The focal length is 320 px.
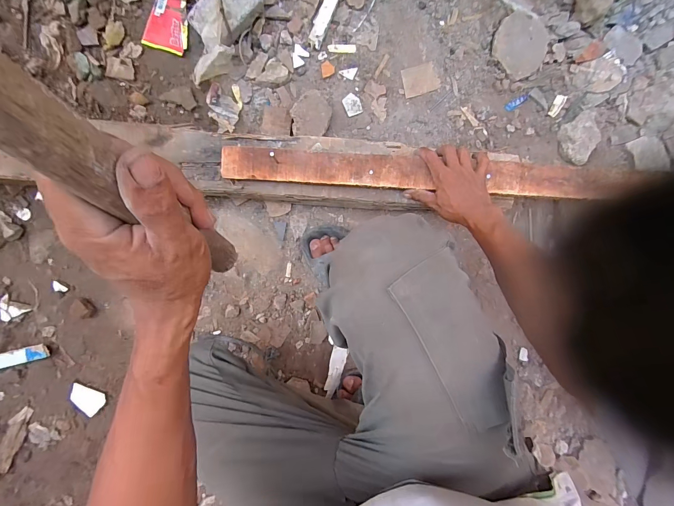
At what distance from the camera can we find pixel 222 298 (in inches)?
27.85

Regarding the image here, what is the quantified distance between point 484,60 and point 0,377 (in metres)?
1.27

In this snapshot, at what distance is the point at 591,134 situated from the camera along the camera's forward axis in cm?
67.0

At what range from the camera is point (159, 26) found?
2.109 ft

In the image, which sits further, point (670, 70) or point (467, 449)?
point (670, 70)

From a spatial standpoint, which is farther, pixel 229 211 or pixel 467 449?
pixel 229 211

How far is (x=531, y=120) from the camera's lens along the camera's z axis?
673 millimetres

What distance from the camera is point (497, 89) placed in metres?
0.68

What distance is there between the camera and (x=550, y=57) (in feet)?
2.20

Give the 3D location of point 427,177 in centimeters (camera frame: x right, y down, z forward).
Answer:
(15.9, -13.2, 55.8)

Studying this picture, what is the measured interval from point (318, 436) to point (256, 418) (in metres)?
0.10

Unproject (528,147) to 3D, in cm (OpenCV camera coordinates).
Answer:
(41.5, -22.9, 69.1)

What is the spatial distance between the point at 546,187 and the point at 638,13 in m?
0.46

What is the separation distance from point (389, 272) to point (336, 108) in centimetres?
55.9

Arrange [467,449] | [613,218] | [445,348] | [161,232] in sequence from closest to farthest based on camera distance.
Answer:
[161,232] → [445,348] → [467,449] → [613,218]

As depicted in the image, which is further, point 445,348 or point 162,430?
point 162,430

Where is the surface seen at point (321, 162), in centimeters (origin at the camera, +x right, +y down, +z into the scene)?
(-2.6, -15.8, 55.6)

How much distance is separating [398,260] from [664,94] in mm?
866

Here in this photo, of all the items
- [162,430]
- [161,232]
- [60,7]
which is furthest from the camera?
[60,7]

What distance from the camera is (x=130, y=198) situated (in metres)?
0.16

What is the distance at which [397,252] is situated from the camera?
0.709 feet

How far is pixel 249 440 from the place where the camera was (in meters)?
0.46

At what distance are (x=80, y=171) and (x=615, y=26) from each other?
0.97 m
